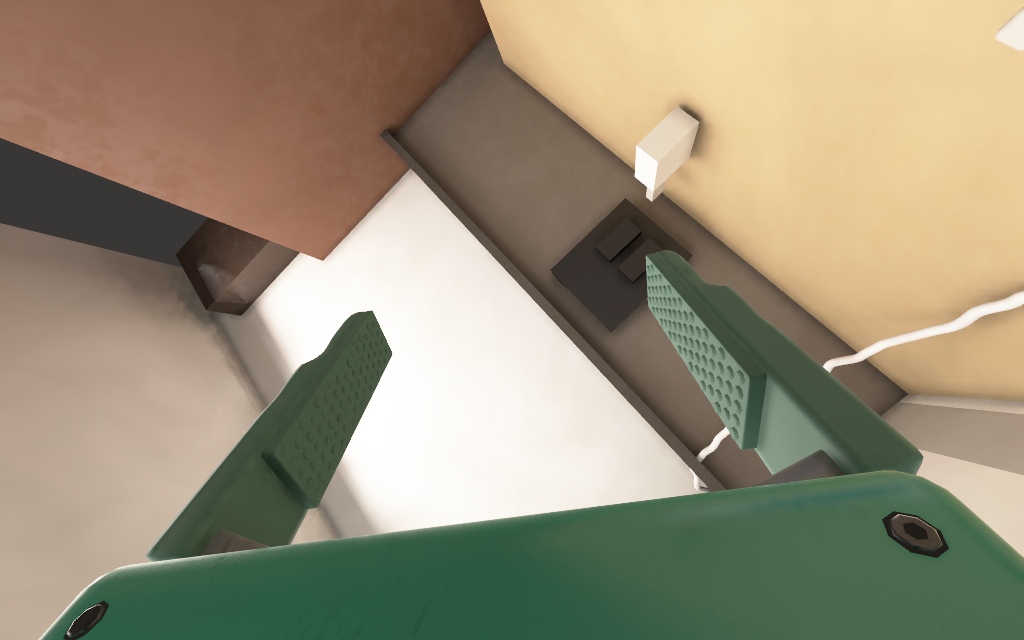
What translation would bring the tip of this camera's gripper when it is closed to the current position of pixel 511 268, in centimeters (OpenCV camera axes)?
(-0.1, -16.0, 105.7)

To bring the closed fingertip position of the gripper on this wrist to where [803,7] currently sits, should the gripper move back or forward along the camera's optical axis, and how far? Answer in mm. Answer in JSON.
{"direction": "forward", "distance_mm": 316}

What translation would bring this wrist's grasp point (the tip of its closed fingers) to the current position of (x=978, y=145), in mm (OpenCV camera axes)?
(531, -194, 280)

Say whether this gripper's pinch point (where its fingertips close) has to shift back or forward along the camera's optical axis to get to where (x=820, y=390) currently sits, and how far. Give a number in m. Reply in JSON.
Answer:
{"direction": "back", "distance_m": 0.079}

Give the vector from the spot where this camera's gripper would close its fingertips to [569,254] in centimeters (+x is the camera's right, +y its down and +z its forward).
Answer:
(17.7, -19.6, 100.4)

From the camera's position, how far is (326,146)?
1.329 meters

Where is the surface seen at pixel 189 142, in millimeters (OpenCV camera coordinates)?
(-910, -501, 1059)

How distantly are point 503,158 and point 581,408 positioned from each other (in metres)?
0.918

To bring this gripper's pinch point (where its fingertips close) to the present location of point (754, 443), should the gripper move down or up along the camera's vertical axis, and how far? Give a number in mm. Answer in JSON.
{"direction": "down", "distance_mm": 32}

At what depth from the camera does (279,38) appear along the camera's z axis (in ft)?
3.345

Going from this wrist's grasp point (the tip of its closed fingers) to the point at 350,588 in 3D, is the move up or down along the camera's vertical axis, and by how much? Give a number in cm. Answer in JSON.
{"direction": "down", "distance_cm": 3.5}

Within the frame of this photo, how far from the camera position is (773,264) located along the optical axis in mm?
957

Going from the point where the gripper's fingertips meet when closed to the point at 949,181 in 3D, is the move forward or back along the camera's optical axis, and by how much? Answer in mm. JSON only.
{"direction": "forward", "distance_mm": 333}

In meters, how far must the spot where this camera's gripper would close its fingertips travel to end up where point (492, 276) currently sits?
1.334

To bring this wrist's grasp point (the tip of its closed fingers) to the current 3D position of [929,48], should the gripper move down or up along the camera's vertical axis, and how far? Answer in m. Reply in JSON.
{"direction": "up", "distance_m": 0.282}

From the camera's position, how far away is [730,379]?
8.3 cm

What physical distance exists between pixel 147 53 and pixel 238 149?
292mm

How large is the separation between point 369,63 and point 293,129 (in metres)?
0.326

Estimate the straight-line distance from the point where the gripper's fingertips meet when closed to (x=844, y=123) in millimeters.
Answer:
667

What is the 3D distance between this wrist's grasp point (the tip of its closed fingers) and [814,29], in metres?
0.616
